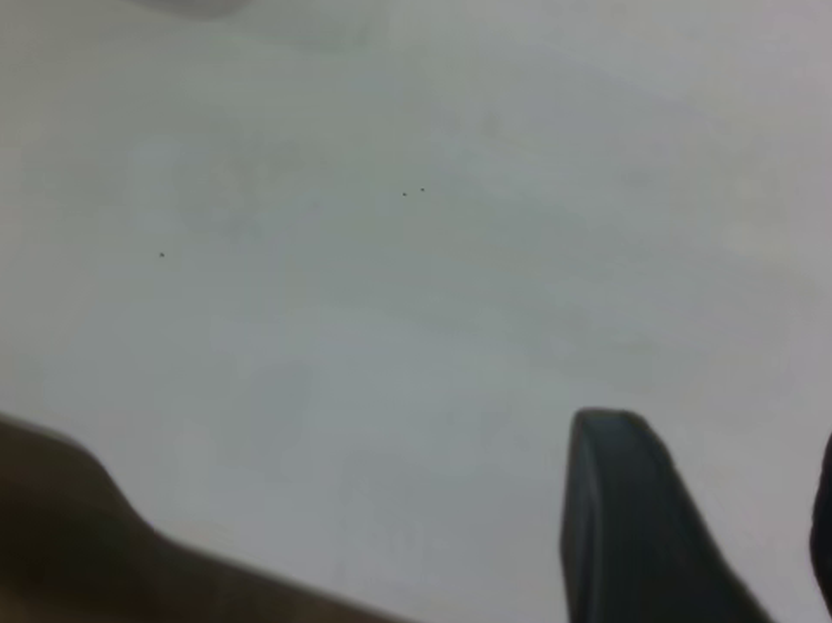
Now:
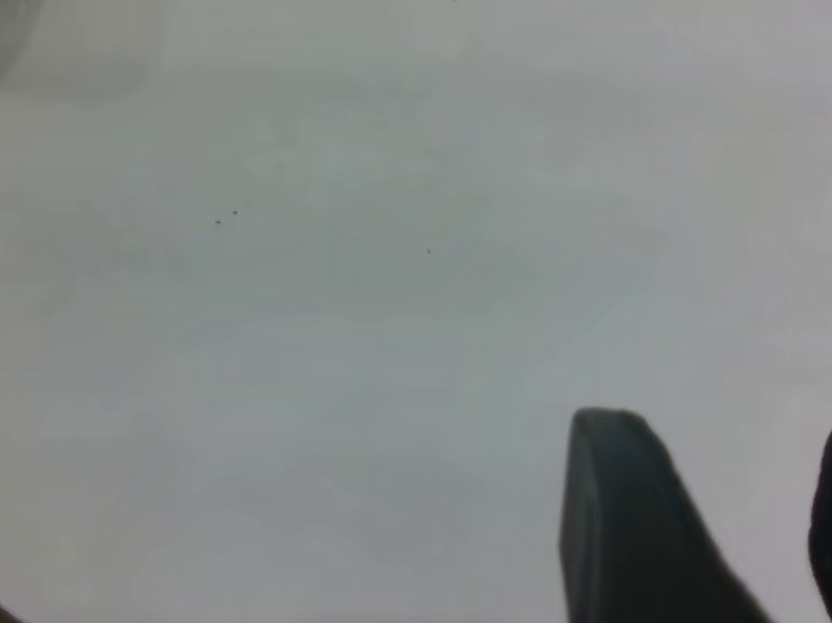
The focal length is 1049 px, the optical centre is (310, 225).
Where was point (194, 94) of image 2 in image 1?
[414, 67]
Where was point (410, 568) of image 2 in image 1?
[518, 577]
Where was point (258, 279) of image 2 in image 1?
[433, 259]
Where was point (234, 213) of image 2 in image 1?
[425, 190]
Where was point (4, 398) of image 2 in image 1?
[171, 307]
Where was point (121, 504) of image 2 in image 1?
[255, 434]
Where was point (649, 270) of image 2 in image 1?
out of view
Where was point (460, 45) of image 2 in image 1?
[693, 81]
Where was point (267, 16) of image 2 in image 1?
[503, 9]
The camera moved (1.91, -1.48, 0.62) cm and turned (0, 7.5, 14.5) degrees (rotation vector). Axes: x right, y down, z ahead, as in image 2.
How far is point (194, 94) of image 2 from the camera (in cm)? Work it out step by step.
Match in image 1: (414, 67)
Lens distortion: small
Without the rotation = (414, 67) rotated by (0, -7.5, -14.5) degrees = (235, 64)
Disparity in x = 235 - 194 = 41 px
Pixels from centre = 235 - 310 = -75 px
Depth = (focal length * move right - pixels from centre * move ahead) / disparity = (1049 * 1.91 - (-75) * 0.62) / 41 = (2003.59 - (-46.5)) / 41 = 2050.09 / 41 = 50.0 cm
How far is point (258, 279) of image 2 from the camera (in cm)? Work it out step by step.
Match in image 1: (433, 259)
Lens distortion: small
Without the rotation = (433, 259) rotated by (0, -7.5, -14.5) degrees = (301, 244)
Disparity in x = 301 - 258 = 43 px
Pixels from centre = 301 - 310 = -9 px
Depth = (focal length * move right - pixels from centre * move ahead) / disparity = (1049 * 1.91 - (-9) * 0.62) / 43 = (2003.59 - (-5.58)) / 43 = 2009.17 / 43 = 46.7 cm
